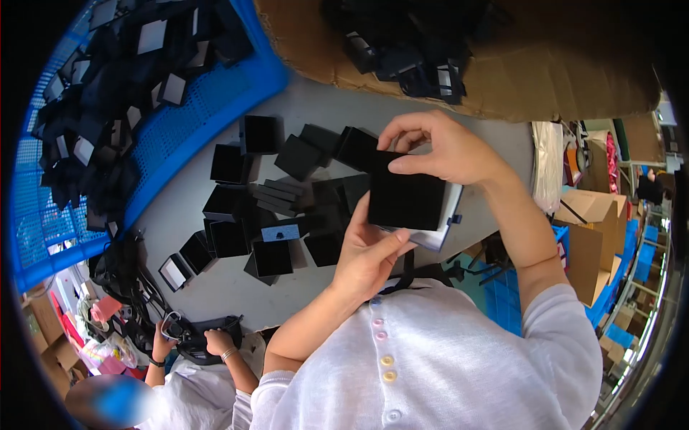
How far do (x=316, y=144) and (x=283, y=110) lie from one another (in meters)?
0.122

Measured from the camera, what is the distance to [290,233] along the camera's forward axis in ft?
1.417

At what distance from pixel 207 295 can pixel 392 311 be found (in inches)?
21.68

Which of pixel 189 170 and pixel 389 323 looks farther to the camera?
pixel 189 170

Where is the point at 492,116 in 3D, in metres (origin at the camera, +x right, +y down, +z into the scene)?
(0.412, -0.308, 0.517)

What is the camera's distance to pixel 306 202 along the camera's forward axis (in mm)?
523

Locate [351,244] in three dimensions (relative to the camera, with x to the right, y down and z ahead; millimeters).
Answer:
(-2, 29, 257)

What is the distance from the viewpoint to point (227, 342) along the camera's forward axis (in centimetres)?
47.3

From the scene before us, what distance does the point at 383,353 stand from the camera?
207 millimetres

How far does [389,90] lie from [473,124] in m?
0.279

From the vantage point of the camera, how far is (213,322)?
1.722 feet

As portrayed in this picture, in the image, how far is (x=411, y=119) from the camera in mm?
201

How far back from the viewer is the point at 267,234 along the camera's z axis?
437 mm

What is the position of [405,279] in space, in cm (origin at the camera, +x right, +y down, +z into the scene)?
(9.9, 11.5, 40.7)

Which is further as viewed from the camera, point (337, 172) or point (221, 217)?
point (337, 172)

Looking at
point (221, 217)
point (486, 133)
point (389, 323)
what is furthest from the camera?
point (486, 133)

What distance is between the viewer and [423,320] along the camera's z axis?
8.35 inches

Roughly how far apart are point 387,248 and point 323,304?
0.376 feet

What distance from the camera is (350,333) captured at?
244mm

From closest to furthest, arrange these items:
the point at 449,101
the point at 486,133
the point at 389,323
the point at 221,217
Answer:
the point at 389,323 < the point at 221,217 < the point at 449,101 < the point at 486,133

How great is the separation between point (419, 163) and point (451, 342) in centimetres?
17.8

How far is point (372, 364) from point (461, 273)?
144.1 centimetres
